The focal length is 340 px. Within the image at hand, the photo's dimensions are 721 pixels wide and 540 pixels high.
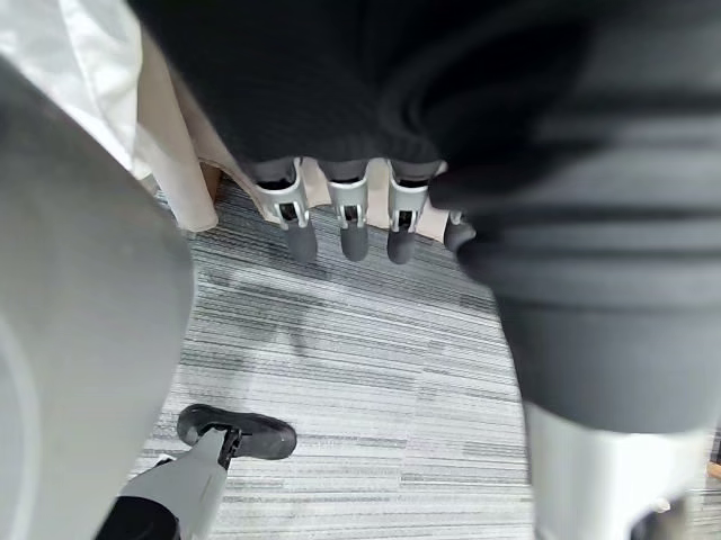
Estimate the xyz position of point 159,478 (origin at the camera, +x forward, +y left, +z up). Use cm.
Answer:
(31.0, 19.1, -18.0)

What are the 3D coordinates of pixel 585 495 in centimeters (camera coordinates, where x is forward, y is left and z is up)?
(7.1, -4.5, -4.5)

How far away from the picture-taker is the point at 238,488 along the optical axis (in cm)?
54.2

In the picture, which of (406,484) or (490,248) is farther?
(406,484)

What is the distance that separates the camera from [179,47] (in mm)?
60

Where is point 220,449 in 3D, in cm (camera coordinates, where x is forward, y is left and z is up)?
(44.1, 19.3, -21.8)

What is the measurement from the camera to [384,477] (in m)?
0.617

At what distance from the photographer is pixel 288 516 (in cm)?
56.8

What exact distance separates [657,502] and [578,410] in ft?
0.093

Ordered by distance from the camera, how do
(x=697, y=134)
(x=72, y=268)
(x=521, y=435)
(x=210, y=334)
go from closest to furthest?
1. (x=697, y=134)
2. (x=72, y=268)
3. (x=210, y=334)
4. (x=521, y=435)

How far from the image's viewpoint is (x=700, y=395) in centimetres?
5.7

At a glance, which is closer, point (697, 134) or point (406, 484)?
point (697, 134)

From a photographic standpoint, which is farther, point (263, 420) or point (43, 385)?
point (263, 420)

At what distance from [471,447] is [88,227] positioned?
733 mm

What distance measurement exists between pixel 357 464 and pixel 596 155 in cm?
64.9

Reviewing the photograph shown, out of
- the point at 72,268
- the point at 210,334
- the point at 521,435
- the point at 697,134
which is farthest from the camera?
the point at 521,435

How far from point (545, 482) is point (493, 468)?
0.733 m

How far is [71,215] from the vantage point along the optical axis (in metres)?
0.071

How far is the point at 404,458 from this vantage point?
62.7 cm

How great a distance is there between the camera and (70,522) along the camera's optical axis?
7.7 cm

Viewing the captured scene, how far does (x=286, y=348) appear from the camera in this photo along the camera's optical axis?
0.549 meters

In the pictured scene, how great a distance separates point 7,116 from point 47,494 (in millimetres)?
76

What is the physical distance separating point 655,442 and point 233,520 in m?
0.653
